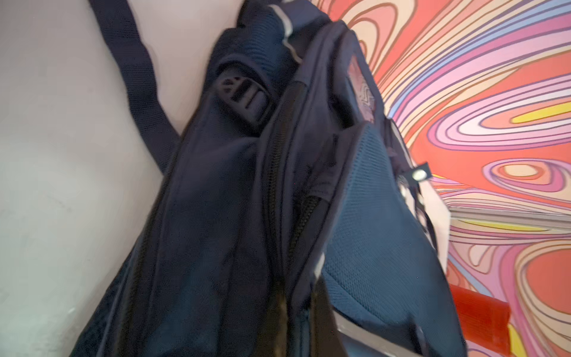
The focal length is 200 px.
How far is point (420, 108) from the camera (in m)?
0.42
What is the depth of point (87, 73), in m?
0.14
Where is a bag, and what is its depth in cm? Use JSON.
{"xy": [282, 231], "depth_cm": 8.4}
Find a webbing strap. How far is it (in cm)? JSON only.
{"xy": [114, 15], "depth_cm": 14.9}
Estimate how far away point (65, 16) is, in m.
0.14
